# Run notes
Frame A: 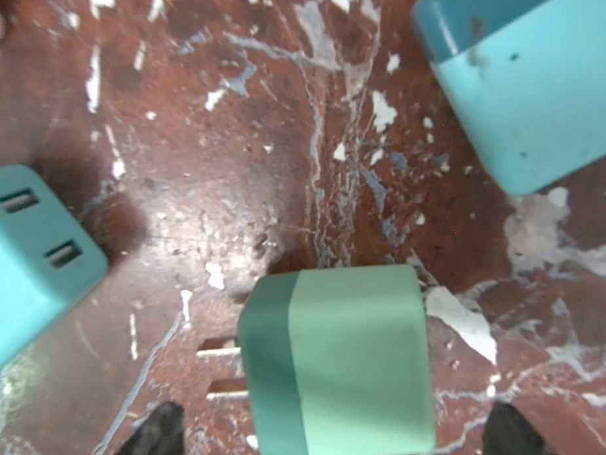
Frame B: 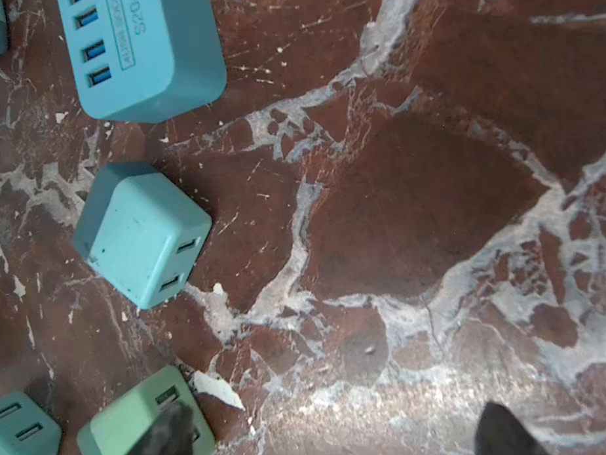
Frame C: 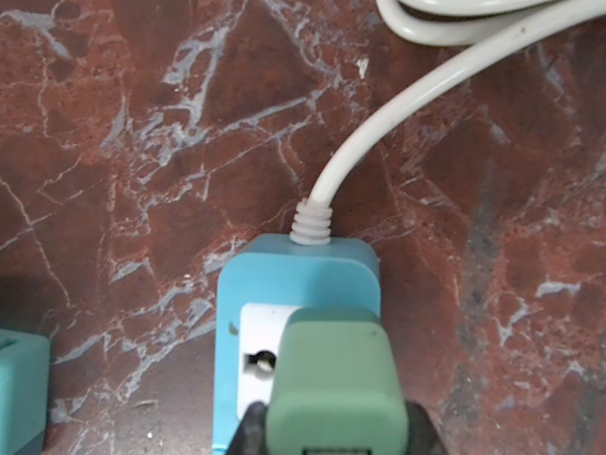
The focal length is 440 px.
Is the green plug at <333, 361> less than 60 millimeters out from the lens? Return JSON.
{"value": false}
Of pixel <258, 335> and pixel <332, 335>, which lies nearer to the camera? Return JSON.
{"value": "pixel <332, 335>"}
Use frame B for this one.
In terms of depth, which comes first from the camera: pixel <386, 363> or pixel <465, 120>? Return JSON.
{"value": "pixel <465, 120>"}
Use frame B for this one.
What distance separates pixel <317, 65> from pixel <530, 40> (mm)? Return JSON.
{"value_mm": 74}
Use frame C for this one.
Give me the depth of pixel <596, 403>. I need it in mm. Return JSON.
{"value_mm": 157}
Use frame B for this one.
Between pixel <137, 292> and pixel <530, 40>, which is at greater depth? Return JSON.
{"value": "pixel <137, 292>"}
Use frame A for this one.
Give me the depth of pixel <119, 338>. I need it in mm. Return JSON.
{"value_mm": 153}
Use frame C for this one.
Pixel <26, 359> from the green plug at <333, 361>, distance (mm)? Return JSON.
{"value_mm": 126}
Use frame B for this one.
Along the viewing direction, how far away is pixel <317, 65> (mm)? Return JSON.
{"value_mm": 163}
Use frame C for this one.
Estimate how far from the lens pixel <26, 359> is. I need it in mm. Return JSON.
{"value_mm": 169}
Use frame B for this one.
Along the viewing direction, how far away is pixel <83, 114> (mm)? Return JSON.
{"value_mm": 219}
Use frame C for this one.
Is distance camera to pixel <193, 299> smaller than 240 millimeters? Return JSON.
{"value": true}
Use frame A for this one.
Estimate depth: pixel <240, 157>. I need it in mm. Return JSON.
{"value_mm": 126}
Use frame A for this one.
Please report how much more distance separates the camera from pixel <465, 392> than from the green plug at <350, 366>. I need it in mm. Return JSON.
{"value_mm": 26}
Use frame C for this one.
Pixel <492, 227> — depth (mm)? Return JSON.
{"value_mm": 153}
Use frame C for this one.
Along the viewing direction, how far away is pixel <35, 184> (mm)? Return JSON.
{"value_mm": 175}
